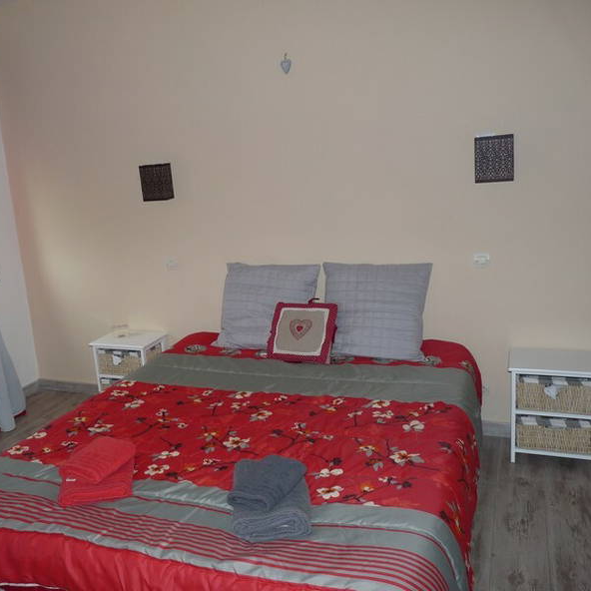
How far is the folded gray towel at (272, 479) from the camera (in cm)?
172.9
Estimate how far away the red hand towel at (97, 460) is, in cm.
199.6
